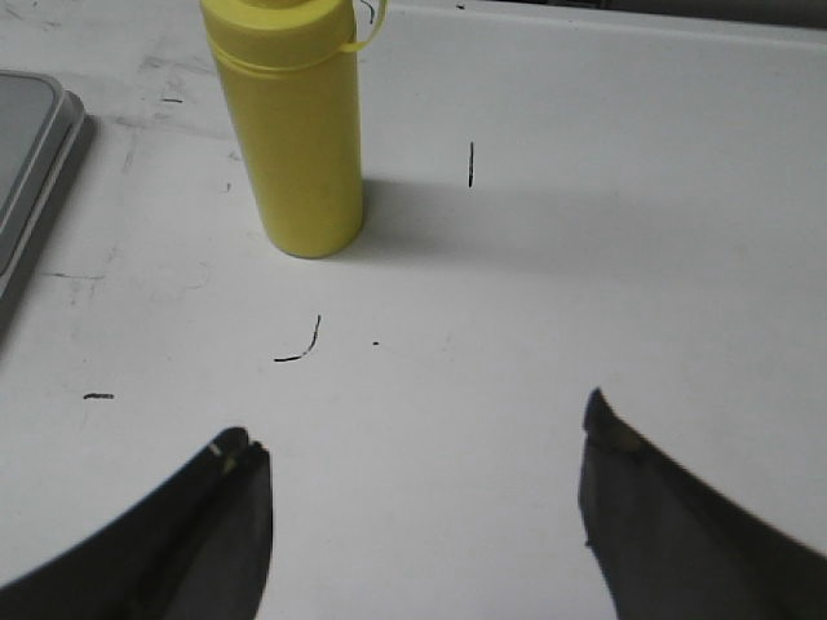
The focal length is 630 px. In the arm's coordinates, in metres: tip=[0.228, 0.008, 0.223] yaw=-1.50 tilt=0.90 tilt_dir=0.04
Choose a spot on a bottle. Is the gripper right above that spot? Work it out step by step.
Bottle: at (282, 52)
Where the gripper would land: (409, 597)
Offset right in the image ≈ -0.051 m
Offset up in the image ≈ 0.178 m
Image right, in the arm's axes = (cos(yaw), sin(yaw)) = (cos(-1.50), sin(-1.50)) = (0.071, -0.997)
Image up, in the arm's axes = (-sin(yaw), cos(yaw)) = (0.997, 0.071)
Move = offset right × image right + offset up × image up = -0.051 × (0.071, -0.997) + 0.178 × (0.997, 0.071) = (0.174, 0.063) m
New position = tip + move = (0.228, 0.008) + (0.174, 0.063) = (0.402, 0.071) m
Distance to move = √(0.174² + 0.063²) = 0.185 m
Lined up (within 0.02 m)? 0.185 ≥ 0.02, so no
